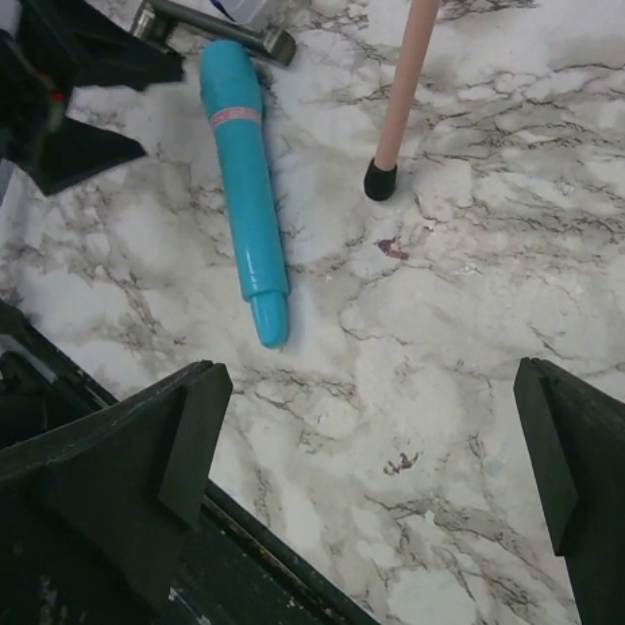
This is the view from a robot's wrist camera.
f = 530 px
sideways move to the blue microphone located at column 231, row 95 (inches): left 4
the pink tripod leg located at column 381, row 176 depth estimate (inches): 13
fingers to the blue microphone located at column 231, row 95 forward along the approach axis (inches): 11
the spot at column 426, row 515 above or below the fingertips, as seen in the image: below
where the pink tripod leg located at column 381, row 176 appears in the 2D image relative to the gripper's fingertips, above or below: above
